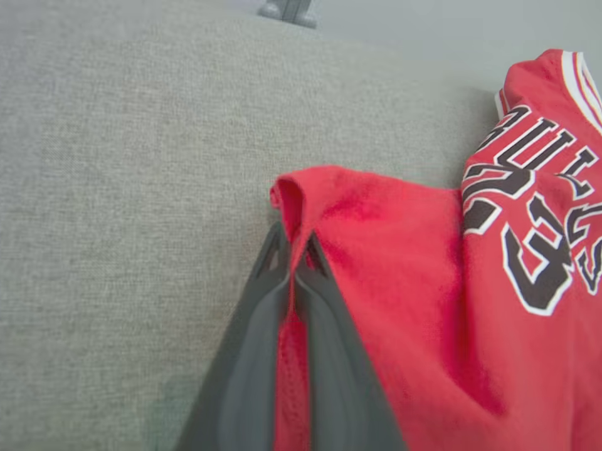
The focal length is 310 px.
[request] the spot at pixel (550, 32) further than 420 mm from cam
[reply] Yes
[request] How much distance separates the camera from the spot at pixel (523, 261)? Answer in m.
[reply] 0.150 m or so.
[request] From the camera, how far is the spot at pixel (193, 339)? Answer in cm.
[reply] Looks like 11.7 cm.
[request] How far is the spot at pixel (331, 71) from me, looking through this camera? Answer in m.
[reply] Somewhere near 0.232 m.
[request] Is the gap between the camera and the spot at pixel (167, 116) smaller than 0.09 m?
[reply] No
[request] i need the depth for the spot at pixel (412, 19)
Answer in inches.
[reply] Maybe 22.1 in.
